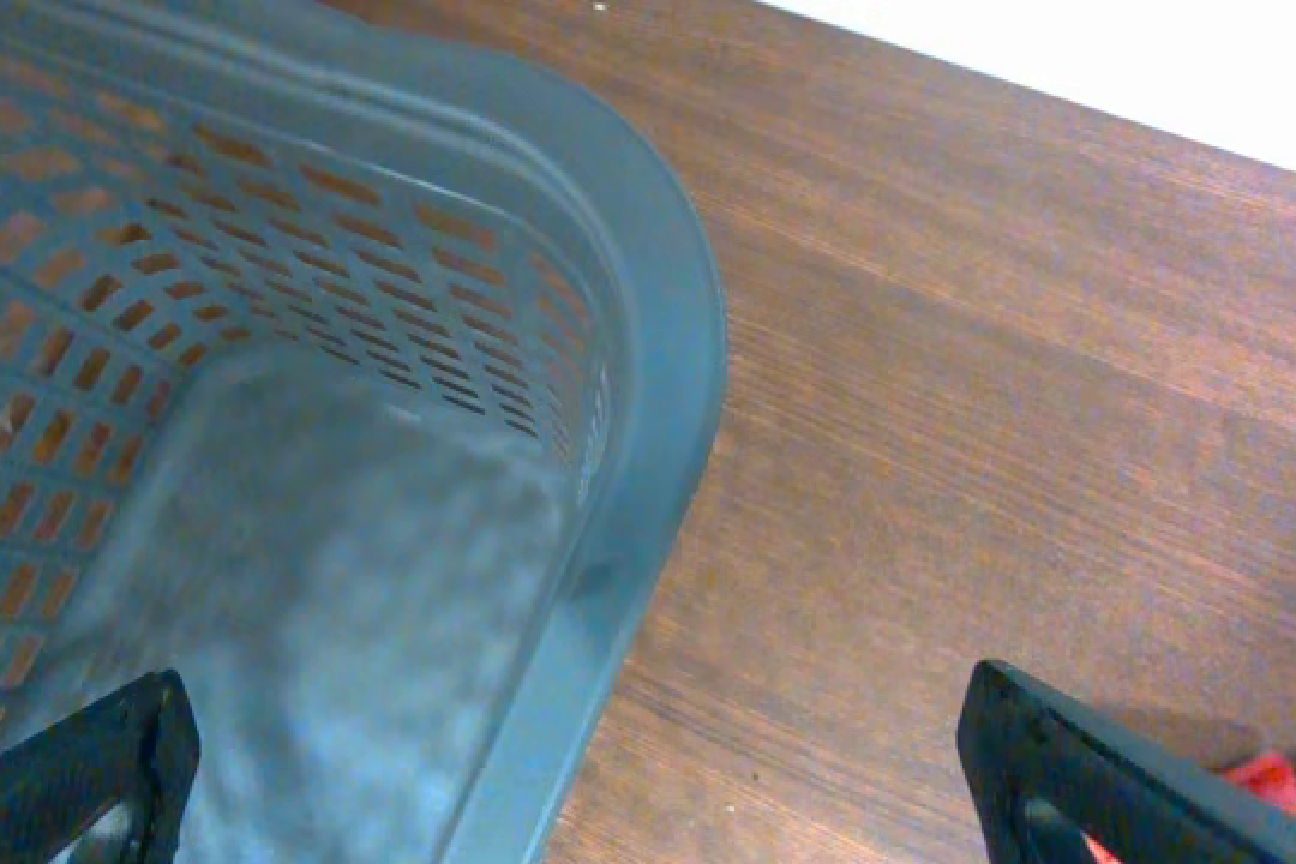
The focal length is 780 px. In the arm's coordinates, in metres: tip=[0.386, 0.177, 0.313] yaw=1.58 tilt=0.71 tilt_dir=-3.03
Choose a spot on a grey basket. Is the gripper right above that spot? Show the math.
Grey basket: at (466, 514)
Going straight down, the gripper lands at: (595, 689)
Error right in the picture ≈ -0.084 m
Error up in the picture ≈ 0.068 m
Picture right, in the arm's axes = (cos(yaw), sin(yaw)) = (cos(1.58), sin(1.58)) = (-0.009, 1.000)
Picture up, in the arm's axes = (-sin(yaw), cos(yaw)) = (-1.000, -0.009)
Move = error right * picture right + error up * picture up = -0.084 * (-0.009, 1.000) + 0.068 * (-1.000, -0.009) = (-0.067, -0.085) m
New position = tip + move = (0.386, 0.177) + (-0.067, -0.085) = (0.319, 0.092) m
Distance to move = sqrt((-0.067)^2 + (-0.085)^2) = 0.108 m
Lined up (within 0.02 m)? 0.108 >= 0.02, so no
